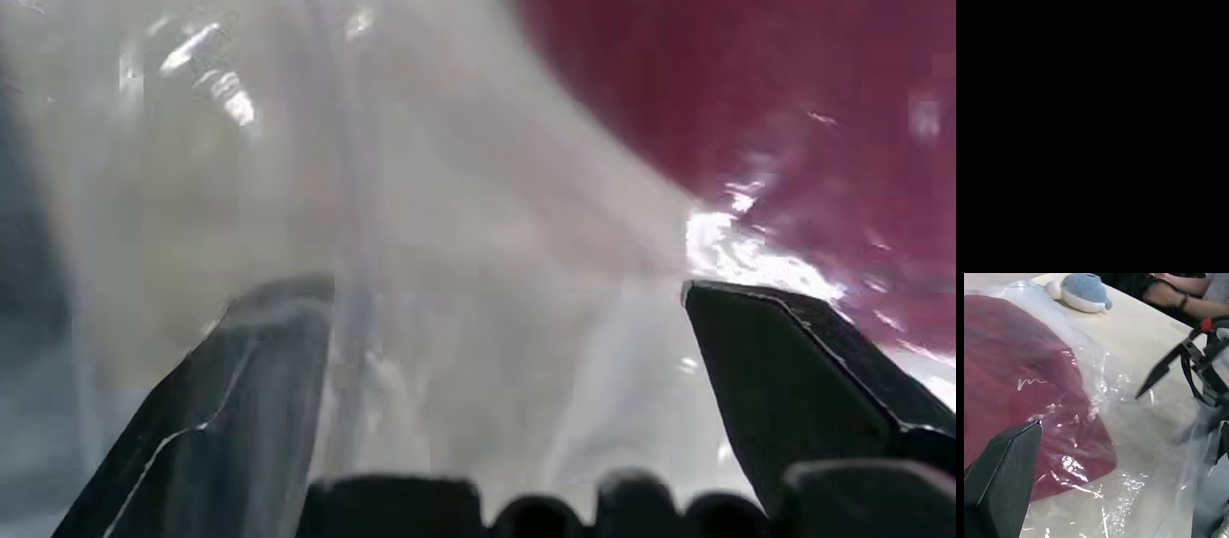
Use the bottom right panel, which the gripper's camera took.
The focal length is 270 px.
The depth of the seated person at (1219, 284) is 0.99 m.
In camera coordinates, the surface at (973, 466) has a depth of 0.07 m.
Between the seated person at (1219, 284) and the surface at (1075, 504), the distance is 1.06 m.
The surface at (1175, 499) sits 0.25 m from the camera.
